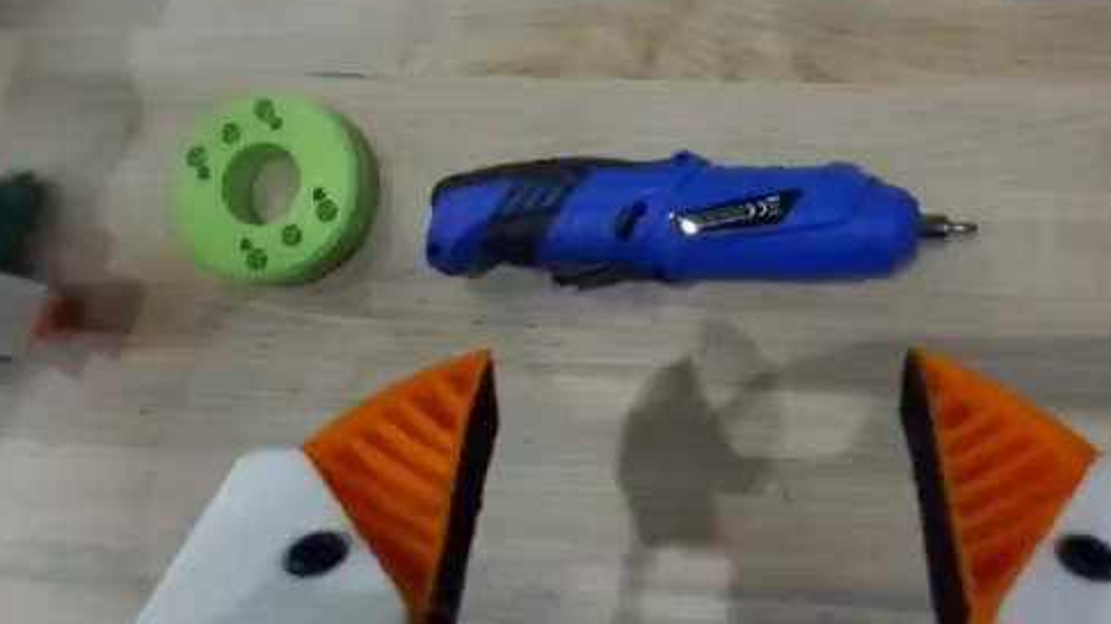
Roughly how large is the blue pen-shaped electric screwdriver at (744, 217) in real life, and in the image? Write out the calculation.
Actual size ≈ 19.8 cm
Endpoints: (430, 225), (919, 213)
Apparent size = √((919 - 430)² + (225 - 213)²) = 489 px
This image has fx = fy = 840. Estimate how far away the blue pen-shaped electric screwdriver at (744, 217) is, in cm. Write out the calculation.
Distance = focal length × actual size / apparent size = 840 × 19.8 / 489 = 34.0 cm
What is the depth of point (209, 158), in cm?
37.9
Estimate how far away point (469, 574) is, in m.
0.369
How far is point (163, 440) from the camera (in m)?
0.390
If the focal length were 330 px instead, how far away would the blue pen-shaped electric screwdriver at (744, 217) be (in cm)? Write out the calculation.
Distance = focal length × actual size / apparent size = 330 × 19.8 / 489 = 13.4 cm
